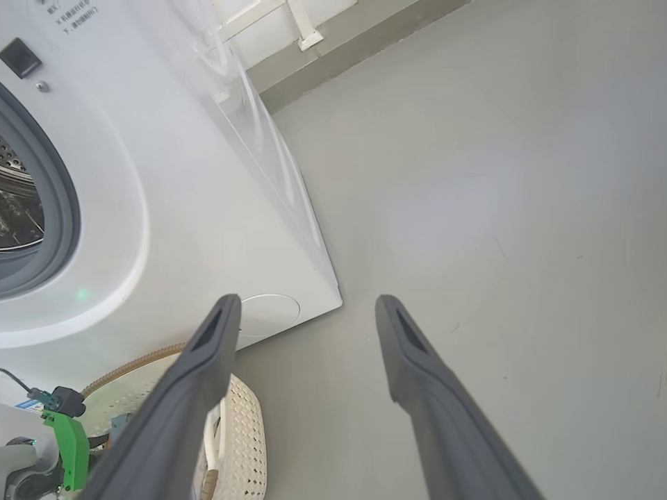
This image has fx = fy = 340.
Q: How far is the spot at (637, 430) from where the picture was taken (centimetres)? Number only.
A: 31.2
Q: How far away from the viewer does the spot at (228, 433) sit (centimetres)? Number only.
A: 32.9
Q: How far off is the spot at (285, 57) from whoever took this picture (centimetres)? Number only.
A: 95.0
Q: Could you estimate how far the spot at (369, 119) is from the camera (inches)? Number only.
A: 30.2
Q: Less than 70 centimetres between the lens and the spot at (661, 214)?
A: Yes.
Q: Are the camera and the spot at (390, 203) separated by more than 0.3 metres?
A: Yes.
